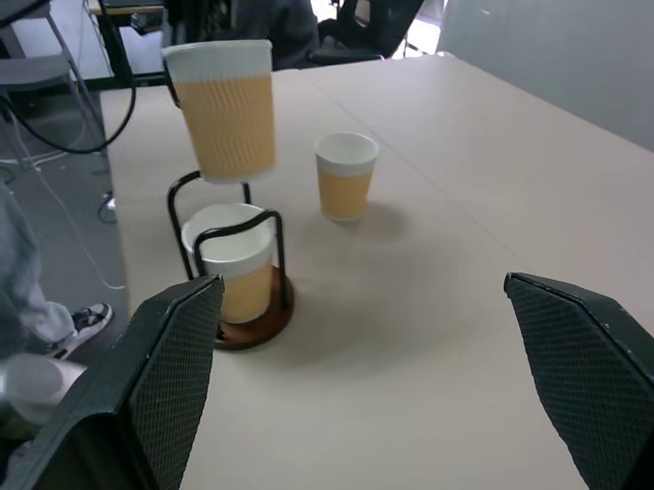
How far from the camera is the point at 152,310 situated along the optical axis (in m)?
0.076

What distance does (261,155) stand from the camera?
283 mm

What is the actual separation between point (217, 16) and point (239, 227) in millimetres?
154

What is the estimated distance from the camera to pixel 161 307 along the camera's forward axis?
0.077 meters

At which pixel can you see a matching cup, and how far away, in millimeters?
(232, 262), 299 millimeters

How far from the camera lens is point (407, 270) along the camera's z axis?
1.373 feet

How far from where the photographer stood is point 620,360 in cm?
6.5

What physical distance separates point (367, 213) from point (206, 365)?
40.8cm

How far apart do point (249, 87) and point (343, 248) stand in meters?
0.222

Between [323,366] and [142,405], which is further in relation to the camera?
[323,366]

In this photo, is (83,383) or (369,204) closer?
(83,383)

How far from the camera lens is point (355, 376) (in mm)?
327

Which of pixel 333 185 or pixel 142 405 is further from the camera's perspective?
pixel 333 185

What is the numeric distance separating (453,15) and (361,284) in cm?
94.8

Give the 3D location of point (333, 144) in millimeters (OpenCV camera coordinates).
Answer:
(12, -115, 453)

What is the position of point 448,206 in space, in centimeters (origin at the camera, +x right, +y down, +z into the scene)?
(15.6, -5.0, 50.3)

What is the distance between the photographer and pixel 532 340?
93 mm

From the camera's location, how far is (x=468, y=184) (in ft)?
1.784
